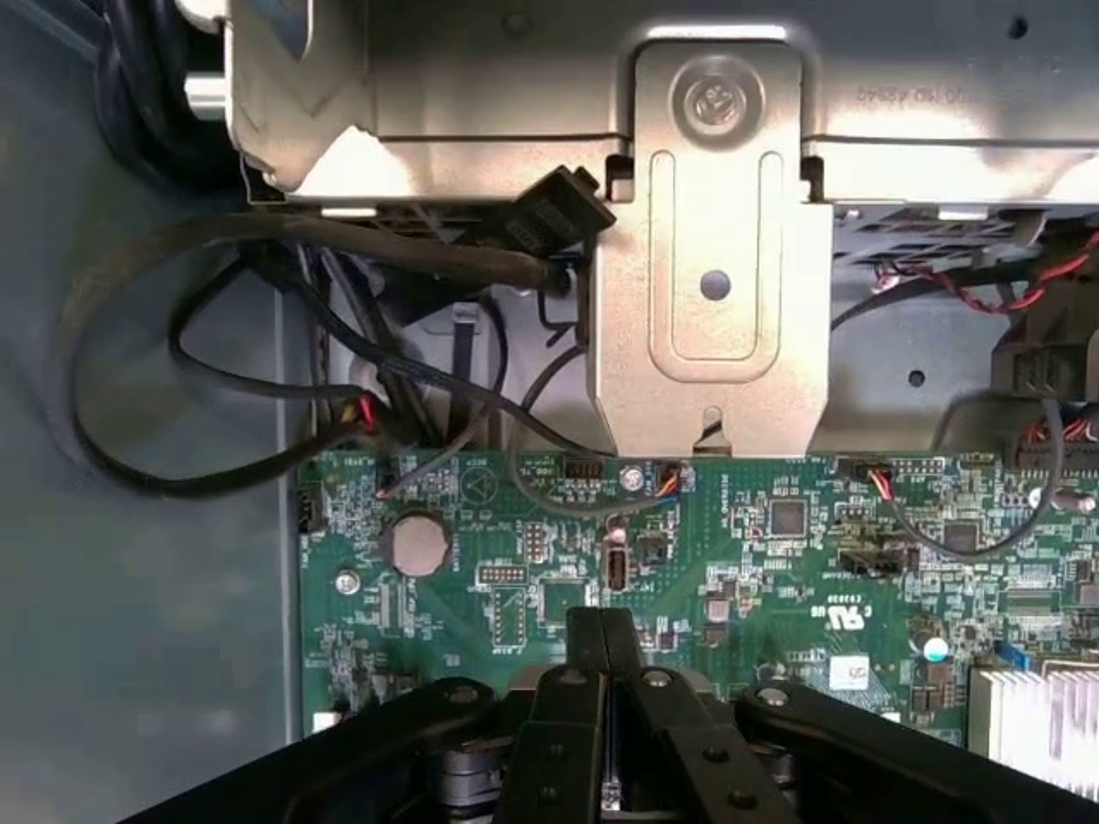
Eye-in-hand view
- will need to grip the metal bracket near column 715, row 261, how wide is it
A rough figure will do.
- ~5 cm
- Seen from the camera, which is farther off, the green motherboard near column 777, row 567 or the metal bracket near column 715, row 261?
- The green motherboard
